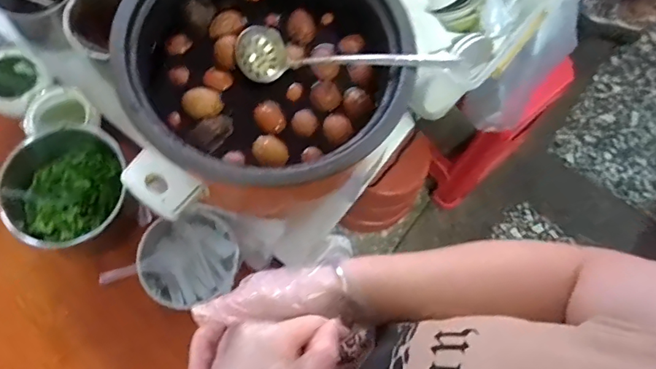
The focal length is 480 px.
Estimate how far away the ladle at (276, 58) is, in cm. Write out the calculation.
Opposite edges: (234, 53), (461, 53)
Physical size ≈ 28.6 cm
Size in the image = 461 - 234 = 227 px
Depth = focal length · physical size / size in the image = 480 · 28.6 / 227 = 60.5 cm
